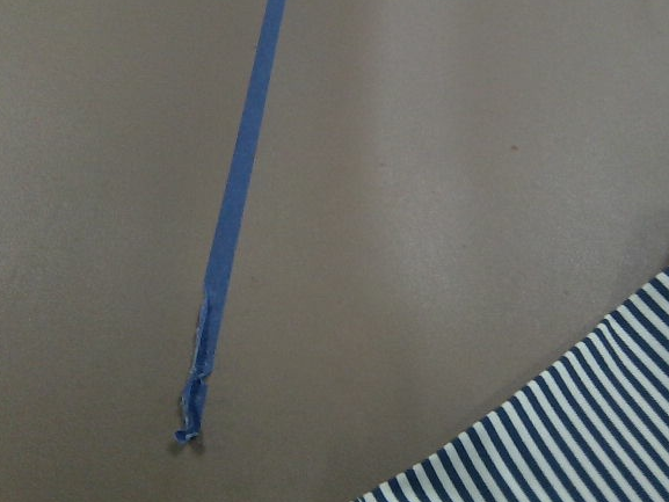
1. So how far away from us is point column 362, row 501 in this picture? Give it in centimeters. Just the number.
17.2
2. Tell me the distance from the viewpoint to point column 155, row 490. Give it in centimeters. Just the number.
17.8
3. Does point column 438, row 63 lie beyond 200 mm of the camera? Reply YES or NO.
YES
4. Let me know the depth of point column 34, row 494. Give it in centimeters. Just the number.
17.8
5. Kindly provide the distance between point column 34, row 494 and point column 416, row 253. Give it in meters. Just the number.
0.159
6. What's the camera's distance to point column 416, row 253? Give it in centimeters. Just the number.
21.8
